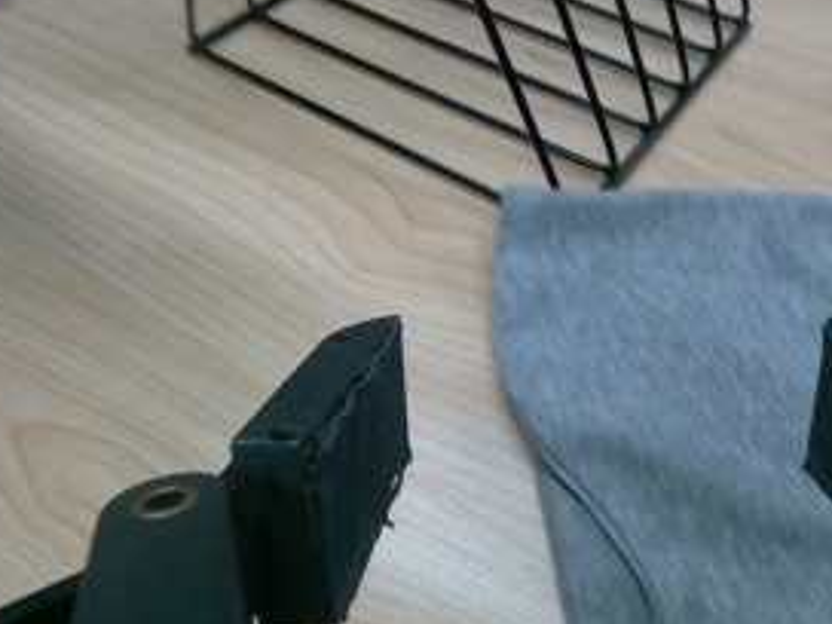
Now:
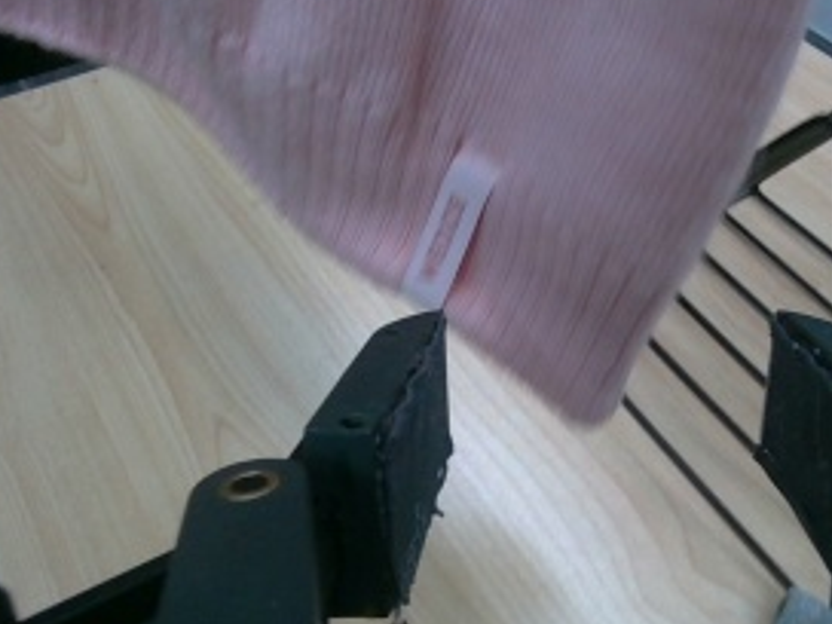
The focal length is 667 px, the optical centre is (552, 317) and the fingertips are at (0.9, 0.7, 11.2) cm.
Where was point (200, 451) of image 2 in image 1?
out of view
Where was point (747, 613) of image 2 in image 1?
[478, 245]
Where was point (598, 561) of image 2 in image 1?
[297, 249]
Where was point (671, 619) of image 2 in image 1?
[393, 275]
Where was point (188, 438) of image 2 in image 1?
out of view
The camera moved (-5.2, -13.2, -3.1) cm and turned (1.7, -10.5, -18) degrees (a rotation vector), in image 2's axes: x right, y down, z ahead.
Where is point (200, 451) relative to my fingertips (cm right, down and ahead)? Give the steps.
In image 1: out of view, so can't triangulate
Depth ≈ 27.9 cm
Right of the camera = (x − centre x) × depth / focal length = (200 − 552) × 27.9 / 667 = -14.7 cm
Down from the camera = (y − centre y) × depth / focal length = (451 − 317) × 27.9 / 667 = 5.6 cm
From the fingertips = (right, down, depth) − fingertips = (-14.7, 5.6, 27.9) − (0.9, 0.7, 11.2) = (-15.6, 4.9, 16.7) cm
Between the fingers? no
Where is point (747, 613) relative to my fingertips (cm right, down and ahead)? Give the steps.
In image 1: (478, 245)
Lens distortion: small
Corrected for the turn = (478, 245) rotated by (-1.7, 10.5, 18) degrees = (621, 265)
Parallax in y = 265 − 613 = -348 px
Pixels from centre = 265 − 317 = -52 px
Depth = (focal length × move down − pixels from centre × move ahead) / parallax = (667 × (-13.2) − (-52) × (-3.1)) / (-348) = (-8804.4 − 161.2) / (-348) = -8965.6 / (-348) = 25.8 cm
Right of the camera = (x − centre x) × depth / focal length = (747 − 552) × 25.8 / 667 = 7.5 cm
Down from the camera = (y − centre y) × depth / focal length = (613 − 317) × 25.8 / 667 = 11.4 cm
From the fingertips = (right, down, depth) − fingertips = (7.5, 11.4, 25.8) − (0.9, 0.7, 11.2) = (6.6, 10.7, 14.6) cm
Between the fingers? no
